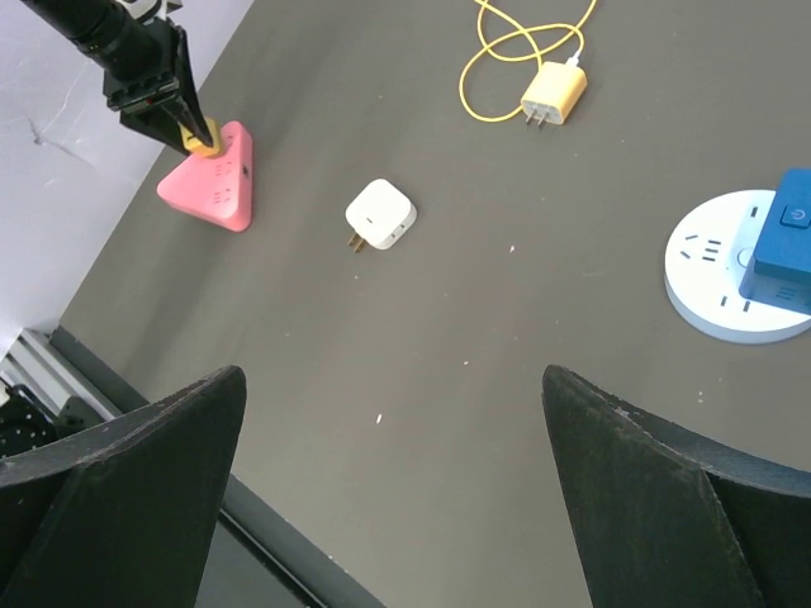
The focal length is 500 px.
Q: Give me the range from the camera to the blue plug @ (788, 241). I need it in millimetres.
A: I'd estimate 260 millimetres.
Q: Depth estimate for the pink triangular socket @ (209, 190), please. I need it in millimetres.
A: The pink triangular socket @ (209, 190) sits about 579 millimetres away.
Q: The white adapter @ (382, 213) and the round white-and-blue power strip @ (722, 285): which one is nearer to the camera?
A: The round white-and-blue power strip is closest.
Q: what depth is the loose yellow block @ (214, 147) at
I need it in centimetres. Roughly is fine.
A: 58 centimetres.
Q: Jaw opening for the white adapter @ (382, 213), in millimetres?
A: It's about 69 millimetres across.
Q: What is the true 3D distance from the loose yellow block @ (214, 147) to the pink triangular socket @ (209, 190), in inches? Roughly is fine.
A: Somewhere around 2 inches.
